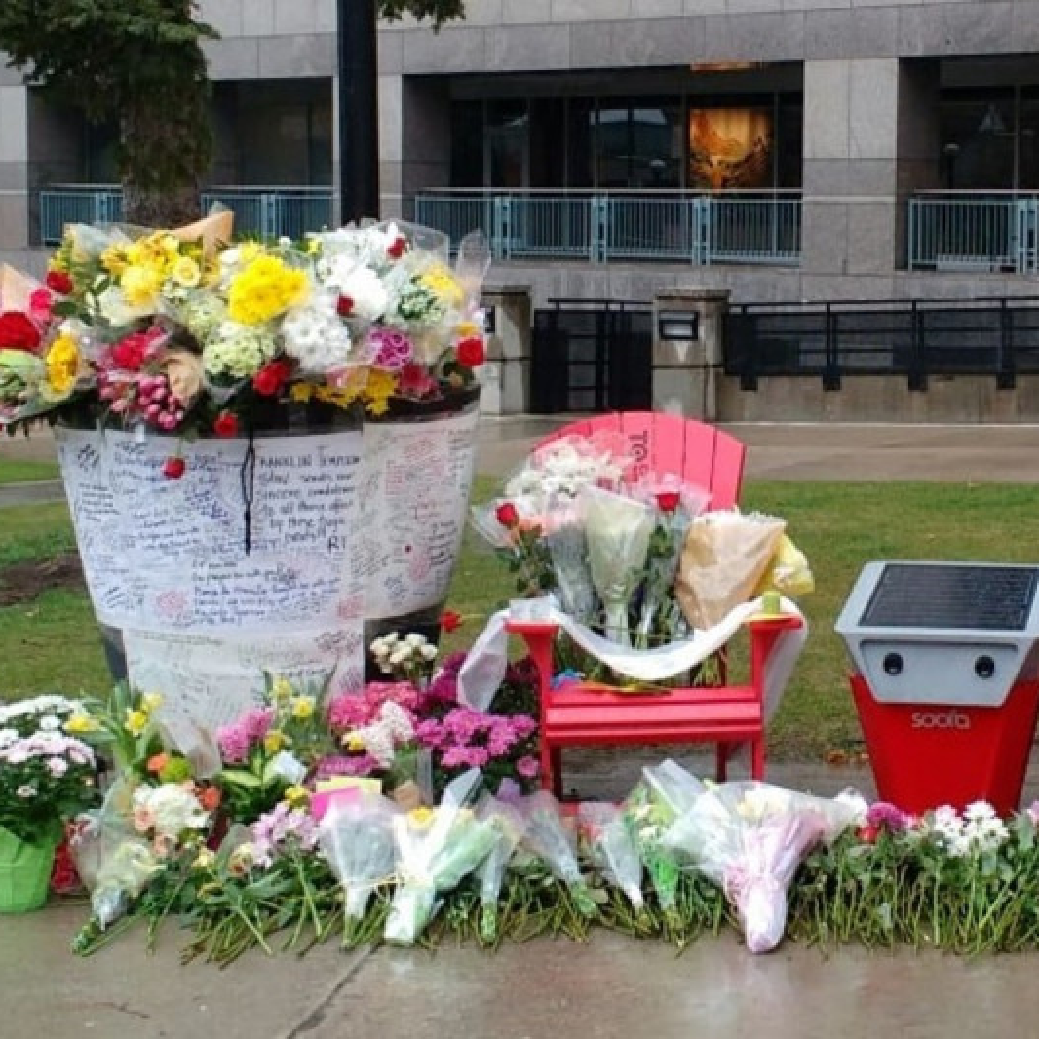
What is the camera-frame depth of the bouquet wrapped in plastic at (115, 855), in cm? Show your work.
Edges: (121, 778), (100, 931)
Actual span across the view ≈ 41.4 cm
Apparent span = √((121 − 100)² + (931 − 778)²) = 154 px
Focal length ≈ 2050 px
Distance from the camera = focal length × actual span ÷ apparent span = 2050 × 41.4 ÷ 154 = 551.1 cm
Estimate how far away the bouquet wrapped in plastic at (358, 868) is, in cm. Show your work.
Edges: (356, 790), (351, 928)
Actual span across the view ≈ 36.0 cm
Apparent span = √((356 − 351)² + (928 − 790)²) = 138 px
Distance from the camera = focal length × actual span ÷ apparent span = 2050 × 36.0 ÷ 138 = 534.8 cm
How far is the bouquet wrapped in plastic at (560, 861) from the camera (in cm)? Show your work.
Edges: (542, 790), (588, 919)
Actual span across the view ≈ 36.7 cm
Apparent span = √((588 − 542)² + (919 − 790)²) = 137 px
Distance from the camera = focal length × actual span ÷ apparent span = 2050 × 36.7 ÷ 137 = 549.2 cm
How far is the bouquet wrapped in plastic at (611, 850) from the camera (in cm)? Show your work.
Edges: (591, 802), (639, 910)
Actual span across the view ≈ 31.1 cm
Apparent span = √((639 − 591)² + (910 − 802)²) = 118 px
Distance from the camera = focal length × actual span ÷ apparent span = 2050 × 31.1 ÷ 118 = 540.3 cm
